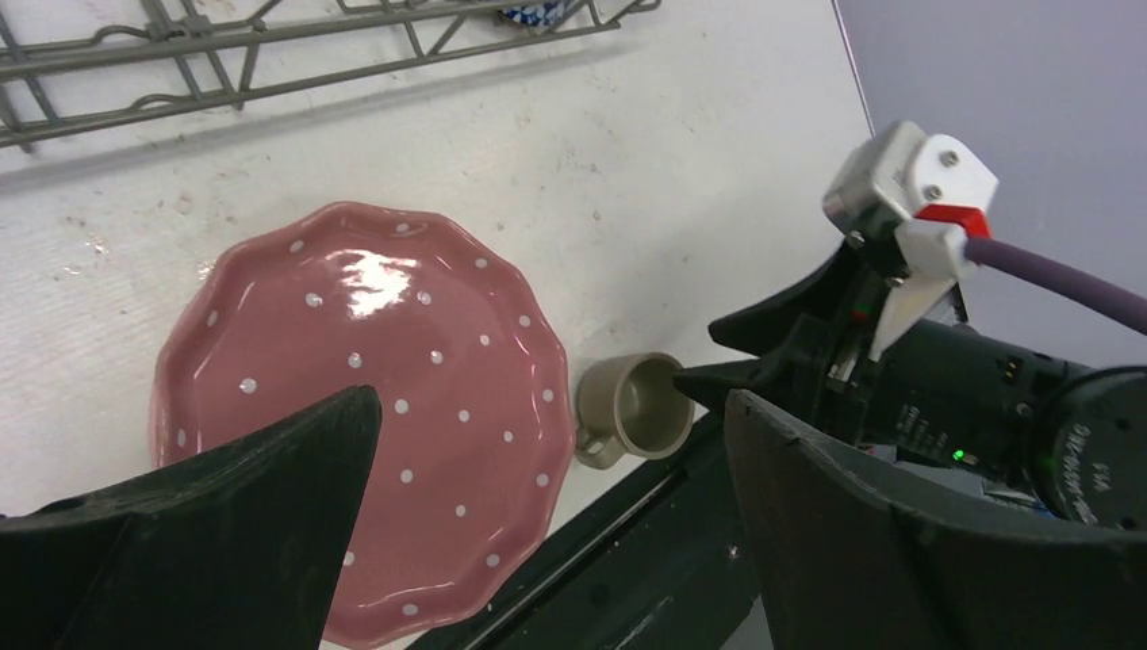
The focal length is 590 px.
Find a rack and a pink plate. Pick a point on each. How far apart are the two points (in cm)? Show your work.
Rack: at (169, 39), depth ≈ 27.5 cm
Pink plate: at (364, 297), depth ≈ 27.8 cm
Offset across the image ≈ 15.4 cm
Depth offset = 27.8 - 27.5 = 0.3 cm
Straight-line distance = √(offset across the image² + depth offset²) = √(15.4² + 0.3²) = 15.4 cm
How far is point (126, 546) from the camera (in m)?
0.066
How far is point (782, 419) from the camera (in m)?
0.116
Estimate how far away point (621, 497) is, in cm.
41.8
